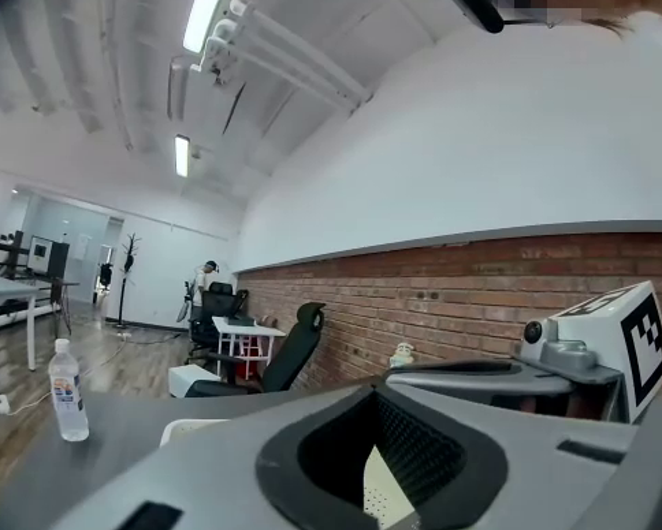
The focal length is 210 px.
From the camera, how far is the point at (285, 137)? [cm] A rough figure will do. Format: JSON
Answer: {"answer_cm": 267}
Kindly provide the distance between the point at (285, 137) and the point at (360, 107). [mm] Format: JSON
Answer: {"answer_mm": 1415}
